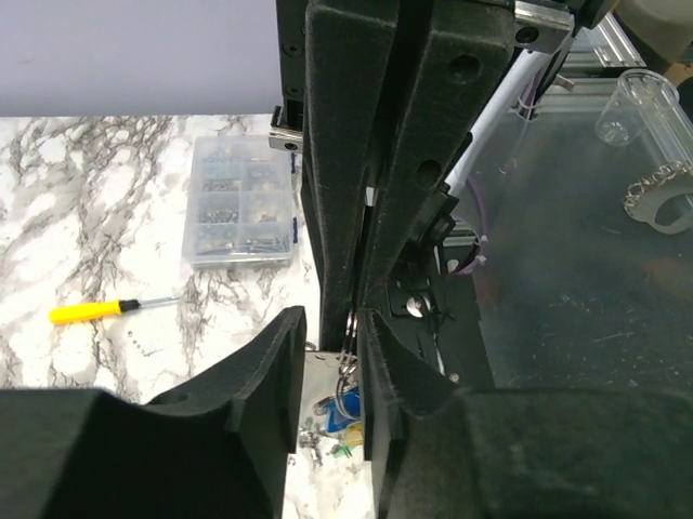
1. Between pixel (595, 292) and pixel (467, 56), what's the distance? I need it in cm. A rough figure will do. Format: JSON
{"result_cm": 56}
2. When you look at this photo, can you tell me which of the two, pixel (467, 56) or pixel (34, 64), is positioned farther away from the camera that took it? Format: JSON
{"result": "pixel (34, 64)"}
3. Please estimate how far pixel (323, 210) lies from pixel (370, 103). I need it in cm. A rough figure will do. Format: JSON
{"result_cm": 4}
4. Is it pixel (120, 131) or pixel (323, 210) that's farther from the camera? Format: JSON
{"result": "pixel (120, 131)"}
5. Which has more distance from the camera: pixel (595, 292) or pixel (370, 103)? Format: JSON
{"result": "pixel (595, 292)"}
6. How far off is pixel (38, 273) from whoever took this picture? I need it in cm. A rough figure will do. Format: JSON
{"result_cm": 53}
